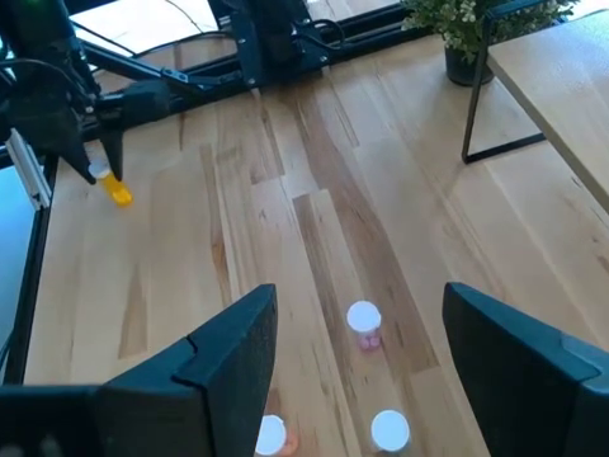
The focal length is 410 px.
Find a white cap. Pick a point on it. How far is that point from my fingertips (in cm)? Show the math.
Where the fingertips would meet: at (367, 300), depth ≈ 10.9 cm
White cap: at (388, 425), depth ≈ 28.9 cm
Forward = object depth − fingertip depth = 28.9 − 10.9 = 18.0 cm
Right of the fingertips ≈ 3.3 cm
Down from the fingertips ≈ 12.0 cm
Total distance = √(forward² + right² + down²) = √(18.0² + 3.3² + 12.0²) = 21.9 cm
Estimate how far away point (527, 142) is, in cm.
47.6
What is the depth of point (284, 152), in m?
0.531
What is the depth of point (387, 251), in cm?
43.2
